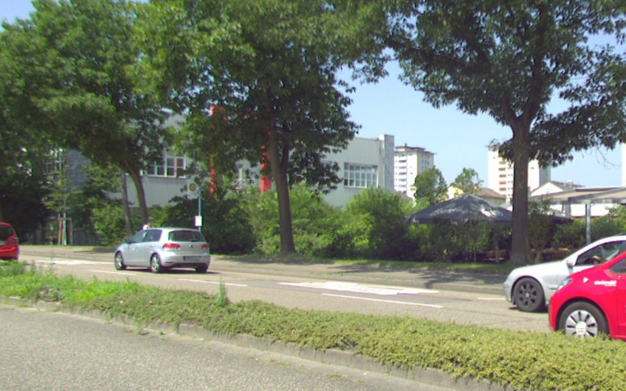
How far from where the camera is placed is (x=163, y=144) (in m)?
37.7

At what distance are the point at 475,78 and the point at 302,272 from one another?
328 inches

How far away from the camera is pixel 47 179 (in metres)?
56.0

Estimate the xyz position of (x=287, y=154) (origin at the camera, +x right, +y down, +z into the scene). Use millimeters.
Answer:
(-998, -1700, 29277)

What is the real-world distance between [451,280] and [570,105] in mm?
6213

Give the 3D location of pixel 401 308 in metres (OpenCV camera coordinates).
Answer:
(1.60, 1.97, 12.03)

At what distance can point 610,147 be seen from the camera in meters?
19.0

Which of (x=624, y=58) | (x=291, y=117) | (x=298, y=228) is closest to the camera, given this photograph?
(x=624, y=58)

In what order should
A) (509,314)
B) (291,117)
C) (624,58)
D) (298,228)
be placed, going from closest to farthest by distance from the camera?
(509,314)
(624,58)
(291,117)
(298,228)

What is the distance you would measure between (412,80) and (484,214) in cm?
642

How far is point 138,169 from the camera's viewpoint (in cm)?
3857

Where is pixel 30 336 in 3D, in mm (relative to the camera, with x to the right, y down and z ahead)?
(-3529, 1756, 9351)

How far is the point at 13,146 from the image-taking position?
53425 mm

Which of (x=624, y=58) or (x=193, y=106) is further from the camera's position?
(x=193, y=106)

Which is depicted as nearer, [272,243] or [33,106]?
[33,106]

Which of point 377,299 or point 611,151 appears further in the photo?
point 611,151

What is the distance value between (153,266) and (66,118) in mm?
15029

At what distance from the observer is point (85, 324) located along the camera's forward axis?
10.3m

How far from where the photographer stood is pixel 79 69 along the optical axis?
3547 centimetres

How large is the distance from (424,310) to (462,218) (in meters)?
15.5

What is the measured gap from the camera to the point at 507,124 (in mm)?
19820

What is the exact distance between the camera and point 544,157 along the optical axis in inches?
836

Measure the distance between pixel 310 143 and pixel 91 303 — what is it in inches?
657
